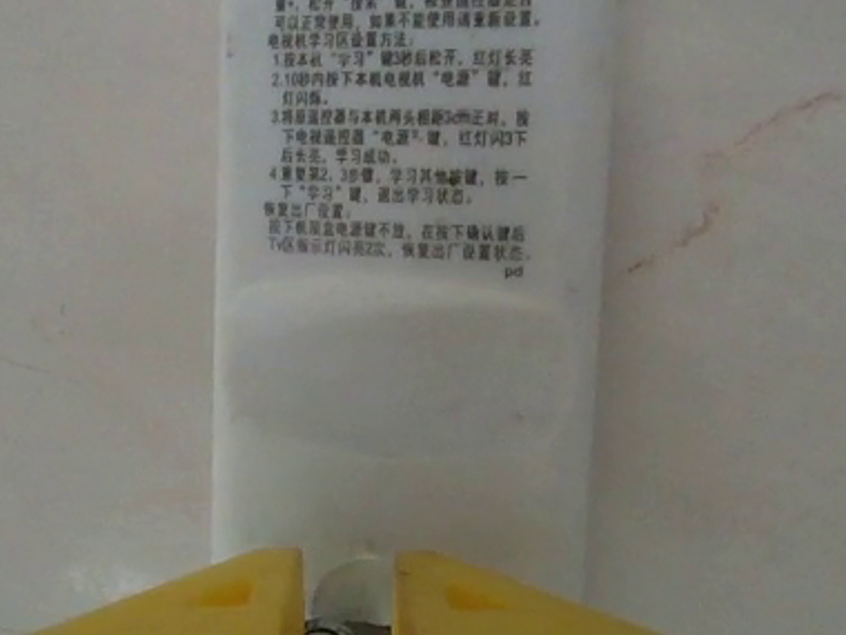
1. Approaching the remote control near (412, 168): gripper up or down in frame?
Up.
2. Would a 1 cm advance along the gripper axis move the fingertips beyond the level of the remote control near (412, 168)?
Nope.
